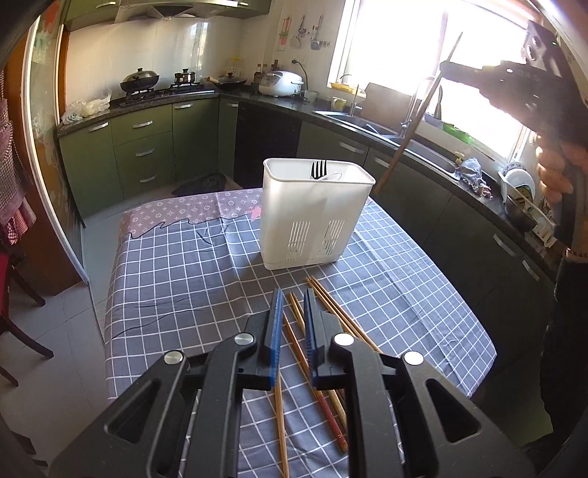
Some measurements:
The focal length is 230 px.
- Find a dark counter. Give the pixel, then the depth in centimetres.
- (311, 112), 106.6 cm
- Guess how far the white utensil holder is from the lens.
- 28.8 cm
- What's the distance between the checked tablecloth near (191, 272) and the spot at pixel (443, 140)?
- 143.0 cm
